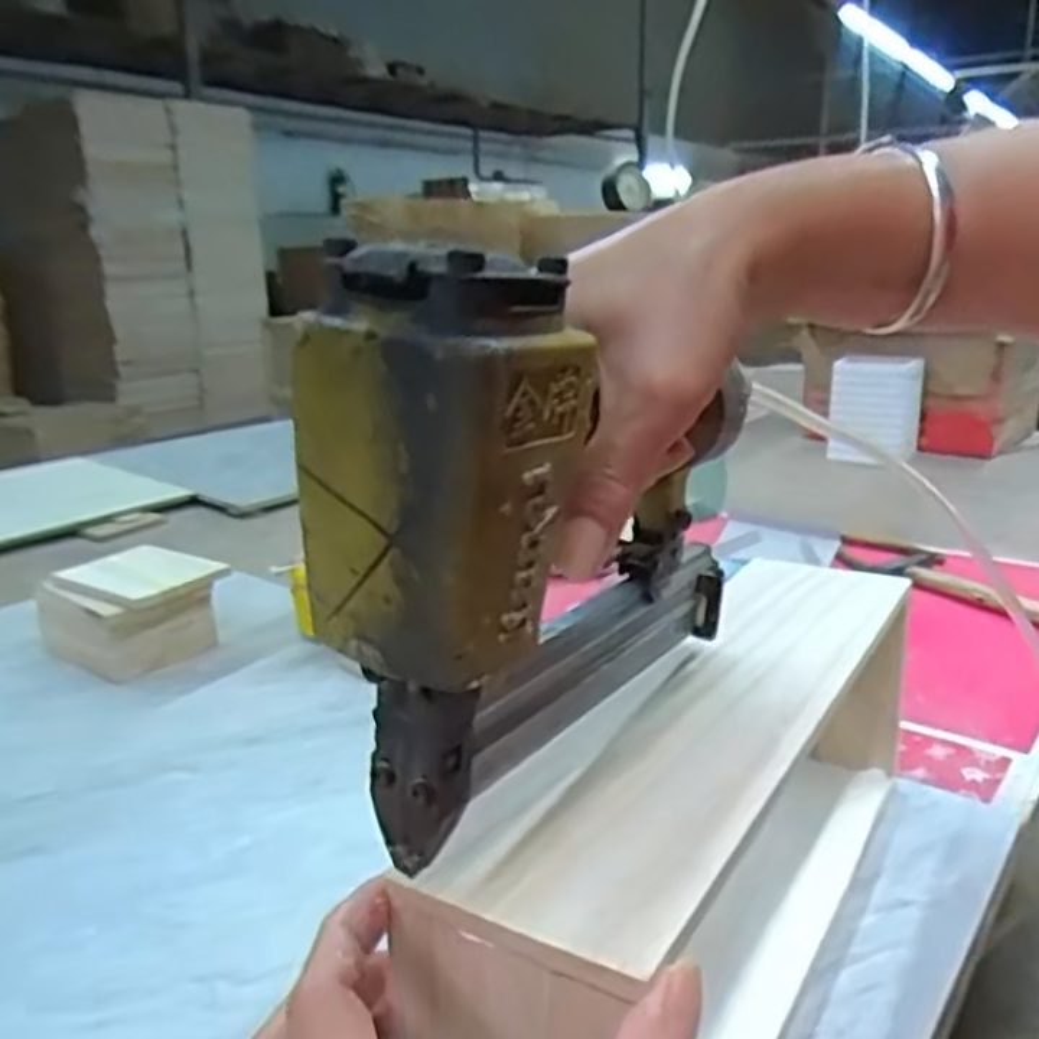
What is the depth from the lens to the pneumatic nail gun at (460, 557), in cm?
29.8
